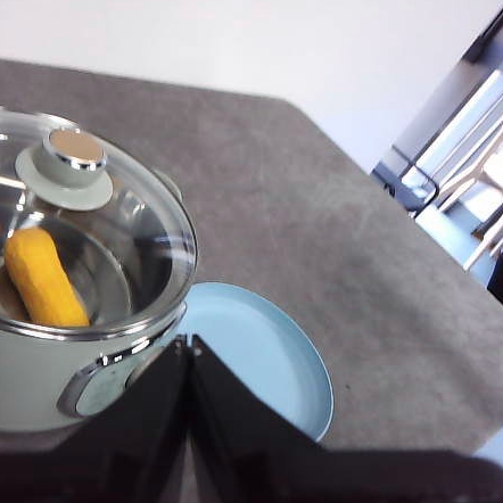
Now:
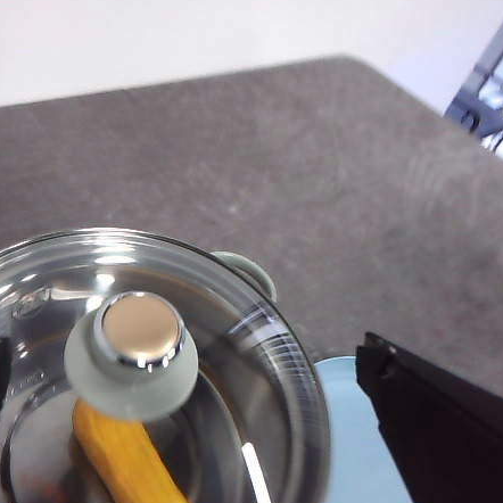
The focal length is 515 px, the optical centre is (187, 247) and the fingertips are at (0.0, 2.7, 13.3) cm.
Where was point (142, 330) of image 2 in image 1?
[77, 150]
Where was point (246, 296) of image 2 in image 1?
[157, 191]
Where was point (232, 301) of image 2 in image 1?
[145, 192]
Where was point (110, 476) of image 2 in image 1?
[28, 279]
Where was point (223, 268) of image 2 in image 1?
[145, 169]
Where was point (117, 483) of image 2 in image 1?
[32, 284]
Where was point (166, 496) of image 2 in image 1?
[68, 301]
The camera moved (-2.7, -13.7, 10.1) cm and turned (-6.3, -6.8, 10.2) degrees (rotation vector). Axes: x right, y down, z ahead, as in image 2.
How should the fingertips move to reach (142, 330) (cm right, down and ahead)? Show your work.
In image 1: (77, 150)
Lens distortion: small
Without the rotation = (77, 150) rotated by (6.3, 6.8, -10.2) degrees = (117, 109)
Disparity in y = 109 - 330 = -221 px
Pixels from centre = 109 - 247 = -138 px
Depth = (focal length × move down - pixels from centre × move ahead) / disparity = (515 × (-13.7) - (-138) × 10.1) / (-221) = (-7055.5 - (-1393.8)) / (-221) = -5661.7 / (-221) = 25.6 cm
Right of the camera = (x - centre x) × depth / focal length = (142 - 187) × 25.6 / 515 = -2.2 cm
Down from the camera = (y - centre y) × depth / focal length = (330 - 247) × 25.6 / 515 = 4.1 cm
Offset = (right, down, depth) - fingertips = (-2.2, 4.1, 25.6) - (0.0, 2.7, 13.3) = (-2.2, 1.4, 12.3) cm
Between the fingers? no
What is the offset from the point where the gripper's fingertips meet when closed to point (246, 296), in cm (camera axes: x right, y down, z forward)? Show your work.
In image 1: (157, 191)
Lens distortion: small
Without the rotation = (157, 191) rotated by (6.3, 6.8, -10.2) degrees = (203, 134)
Disparity in y = 134 - 296 = -162 px
Pixels from centre = 134 - 247 = -113 px
Depth = (focal length × move down - pixels from centre × move ahead) / disparity = (515 × (-13.7) - (-113) × 10.1) / (-162) = (-7055.5 - (-1141.3)) / (-162) = -5914.2 / (-162) = 36.5 cm
Right of the camera = (x - centre x) × depth / focal length = (246 - 187) × 36.5 / 515 = 4.2 cm
Down from the camera = (y - centre y) × depth / focal length = (296 - 247) × 36.5 / 515 = 3.5 cm
Offset = (right, down, depth) - fingertips = (4.2, 3.5, 36.5) - (0.0, 2.7, 13.3) = (4.2, 0.8, 23.2) cm
Between the fingers? no
